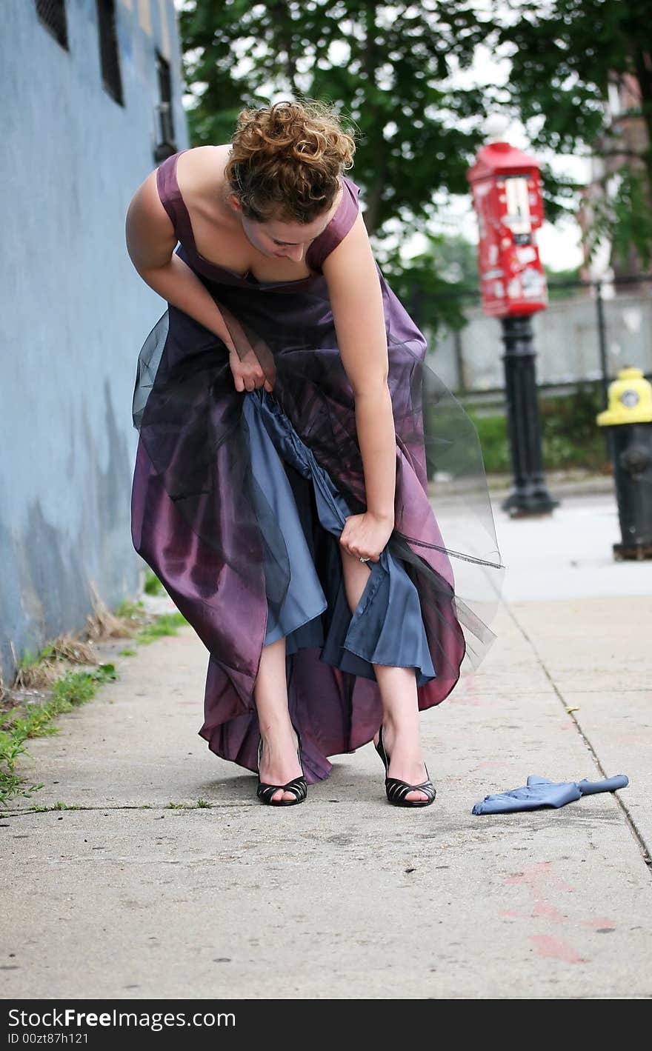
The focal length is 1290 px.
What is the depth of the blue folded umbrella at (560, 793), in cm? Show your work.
Opposite edges: (479, 802), (628, 785)
True span ≈ 34.8 cm
Span in pixels = √((628 − 479)² + (802 − 785)²) = 150 px
Distance from the camera = focal length × true span / span in pixels = 1290 × 34.8 / 150 = 299.3 cm
